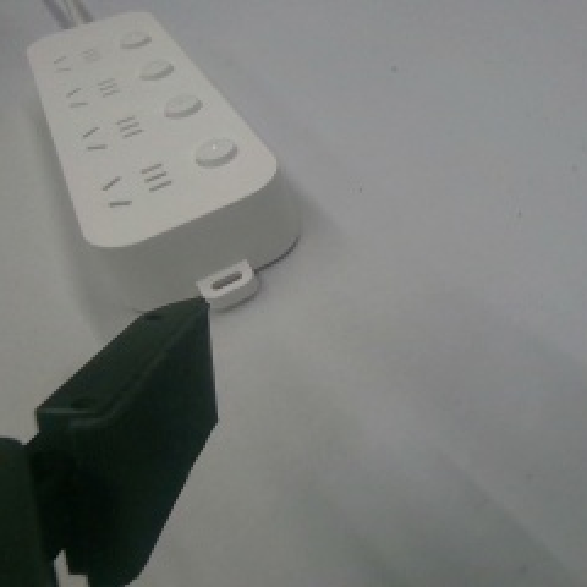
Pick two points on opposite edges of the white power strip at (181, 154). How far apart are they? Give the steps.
True span ≈ 6.7 cm
Opposite edges: (71, 197), (251, 127)
Span in the image = sqrt((251 - 71)^2 + (197 - 127)^2) = 193 px
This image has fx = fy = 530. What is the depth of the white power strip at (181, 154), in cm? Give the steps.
Distance from the camera = focal length * true span / span in the image = 530 * 6.7 / 193 = 18.4 cm
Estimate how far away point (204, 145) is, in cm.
19.1
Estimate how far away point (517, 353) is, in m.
0.16
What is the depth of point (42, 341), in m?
0.18
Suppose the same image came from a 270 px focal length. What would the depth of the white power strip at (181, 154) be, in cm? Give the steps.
Distance from the camera = focal length * true span / span in the image = 270 * 6.7 / 193 = 9.4 cm
